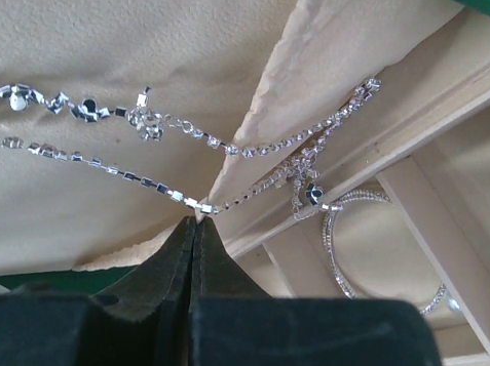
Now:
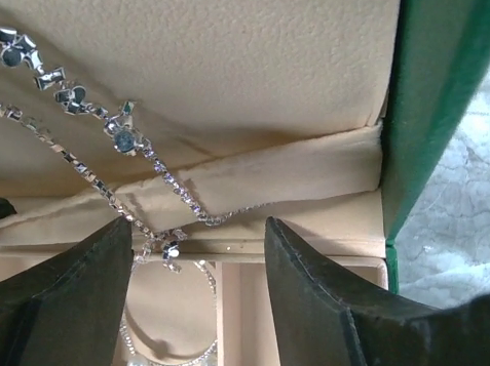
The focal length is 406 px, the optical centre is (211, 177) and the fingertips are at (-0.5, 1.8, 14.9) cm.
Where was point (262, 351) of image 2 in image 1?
out of view
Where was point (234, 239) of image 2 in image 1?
[365, 148]
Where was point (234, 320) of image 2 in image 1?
[448, 232]
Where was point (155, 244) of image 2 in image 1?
[301, 194]
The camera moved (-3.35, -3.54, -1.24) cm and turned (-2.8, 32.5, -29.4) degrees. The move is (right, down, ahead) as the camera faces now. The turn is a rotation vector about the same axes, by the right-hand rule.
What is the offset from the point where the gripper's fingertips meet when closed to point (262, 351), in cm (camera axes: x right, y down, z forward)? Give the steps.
Same point in image 1: out of view, so can't triangulate
Depth ≈ 19.7 cm
Right of the camera = (x − centre x) × depth ÷ focal length = (262 − 211) × 19.7 ÷ 406 = 2.5 cm
Down from the camera = (y − centre y) × depth ÷ focal length = (351 − 177) × 19.7 ÷ 406 = 8.4 cm
Offset = (right, down, depth) − fingertips = (2.5, 8.4, 19.7) − (-0.5, 1.8, 14.9) = (3.0, 6.6, 4.8) cm
Between the fingers? no
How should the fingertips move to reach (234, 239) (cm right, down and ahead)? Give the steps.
Same point in image 1: (365, 148)
Lens distortion: small
With the camera's turn undone = (365, 148) rotated by (2.8, -32.5, 29.4) degrees = (136, 148)
Parallax in x = 136 − 234 = -98 px
Pixels from centre = 136 − 211 = -75 px
Depth = (focal length × move right − pixels from centre × move ahead) ÷ parallax = (406 × (-3.35) − (-75) × (-1.24)) ÷ (-98) = (-1360.1 − 93) ÷ (-98) = -1453.1 ÷ (-98) = 14.8 cm
Right of the camera = (x − centre x) × depth ÷ focal length = (234 − 211) × 14.8 ÷ 406 = 0.8 cm
Down from the camera = (y − centre y) × depth ÷ focal length = (239 − 177) × 14.8 ÷ 406 = 2.3 cm
Offset = (right, down, depth) − fingertips = (0.8, 2.3, 14.8) − (-0.5, 1.8, 14.9) = (1.3, 0.5, -0.1) cm
Between the fingers? yes
